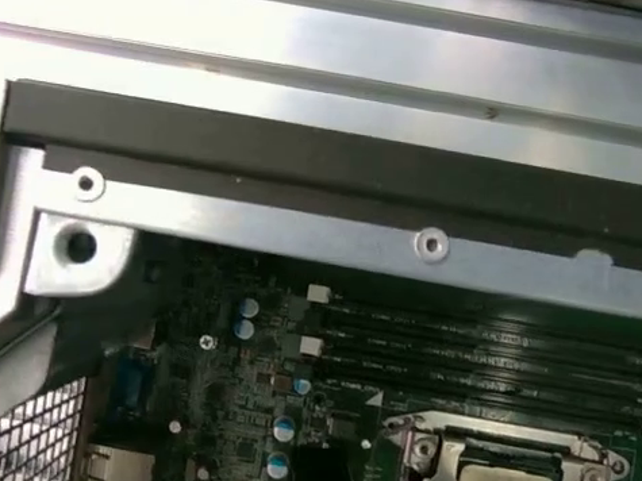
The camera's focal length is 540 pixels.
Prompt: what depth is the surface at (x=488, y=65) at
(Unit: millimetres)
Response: Somewhere near 260 mm.

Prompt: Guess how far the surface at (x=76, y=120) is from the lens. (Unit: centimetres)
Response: 7.4 cm.

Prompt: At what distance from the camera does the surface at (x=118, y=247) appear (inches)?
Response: Its depth is about 3.0 in.

